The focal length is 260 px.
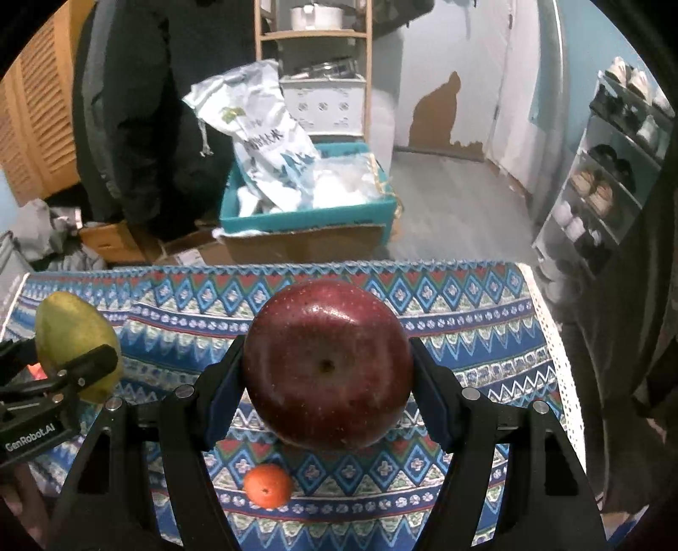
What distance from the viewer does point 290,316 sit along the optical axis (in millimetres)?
89

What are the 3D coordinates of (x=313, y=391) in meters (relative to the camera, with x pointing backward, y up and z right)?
(-0.080, -0.039, -0.005)

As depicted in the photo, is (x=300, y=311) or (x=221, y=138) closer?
(x=300, y=311)

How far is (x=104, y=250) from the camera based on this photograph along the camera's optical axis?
0.762 meters

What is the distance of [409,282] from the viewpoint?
12.98 inches

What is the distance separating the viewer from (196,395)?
6.9 centimetres

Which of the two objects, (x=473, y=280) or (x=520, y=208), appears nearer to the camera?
(x=473, y=280)

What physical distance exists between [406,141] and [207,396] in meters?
1.709

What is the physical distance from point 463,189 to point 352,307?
4.639 ft

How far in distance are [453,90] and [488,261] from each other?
1.422 m

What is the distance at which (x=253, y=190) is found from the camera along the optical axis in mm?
544

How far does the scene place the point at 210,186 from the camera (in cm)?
59.2

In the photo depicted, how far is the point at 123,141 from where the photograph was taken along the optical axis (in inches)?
14.81

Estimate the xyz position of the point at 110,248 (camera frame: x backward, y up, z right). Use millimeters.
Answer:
(-756, 102, -848)

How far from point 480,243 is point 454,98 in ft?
3.155

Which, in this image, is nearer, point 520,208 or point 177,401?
point 177,401

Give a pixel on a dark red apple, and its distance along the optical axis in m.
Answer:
(326, 365), 0.085 m

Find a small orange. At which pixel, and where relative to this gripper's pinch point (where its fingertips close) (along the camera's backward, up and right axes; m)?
(268,485), offset (-0.036, -0.144, -0.052)

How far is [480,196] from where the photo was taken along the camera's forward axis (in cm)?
117.9
